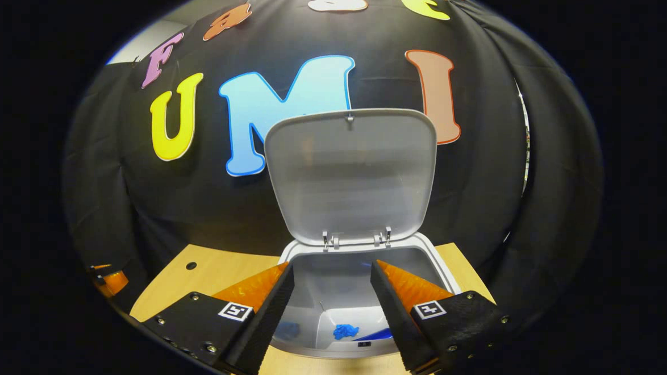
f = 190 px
pixel (311, 274) distance from viewpoint (metres) ... 0.281
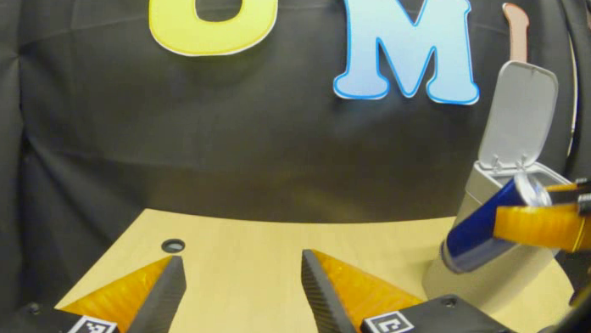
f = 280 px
pixel (272, 193) distance from viewpoint (metres) ... 0.643
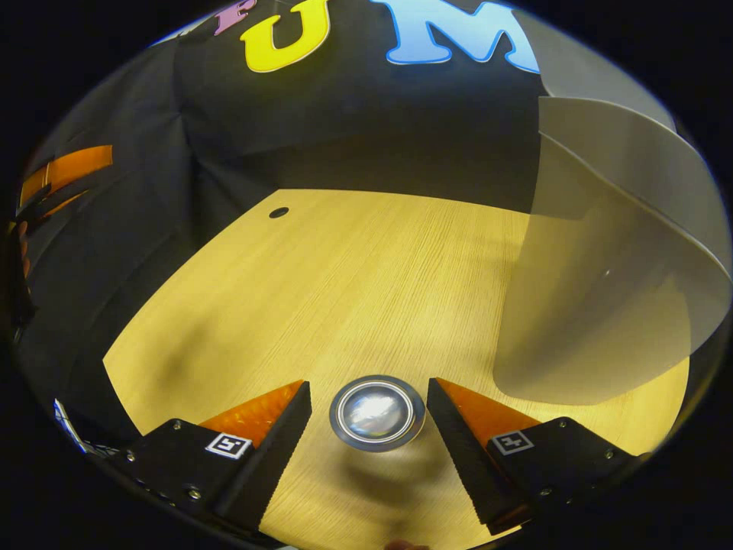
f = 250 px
pixel (172, 286) distance from viewpoint (metres) ... 0.443
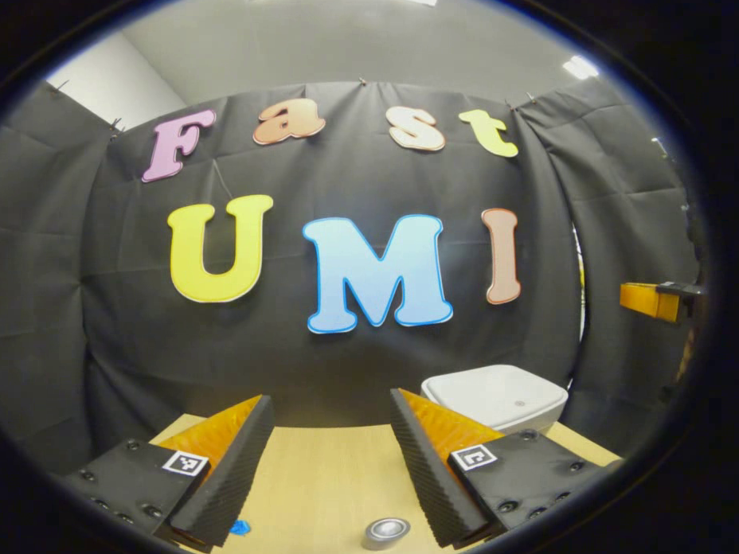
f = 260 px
pixel (250, 409) distance from viewpoint (metres) ... 0.112
